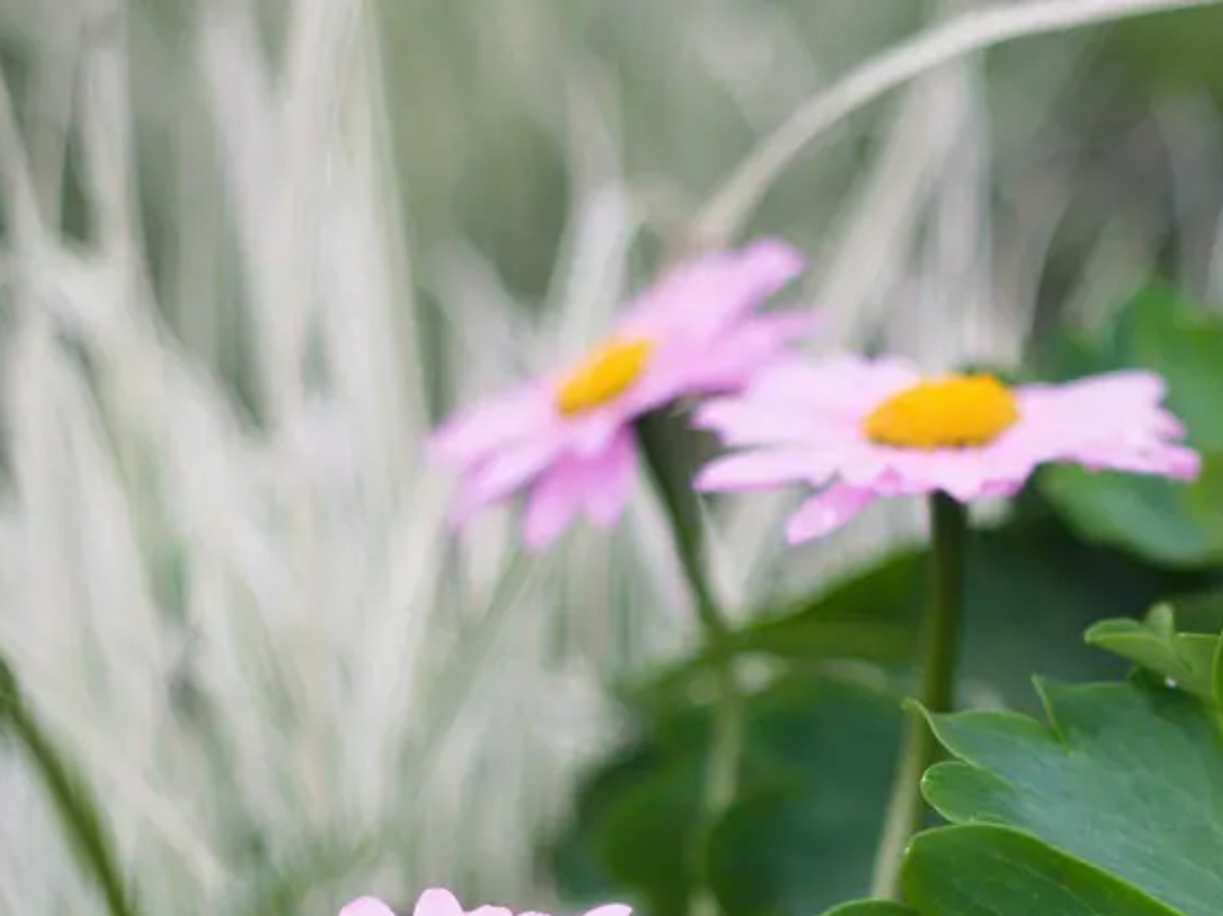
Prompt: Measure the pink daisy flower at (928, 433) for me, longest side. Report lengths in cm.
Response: 6.4 centimeters.

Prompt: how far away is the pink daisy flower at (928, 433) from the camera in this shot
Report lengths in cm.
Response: 39.3 centimeters.

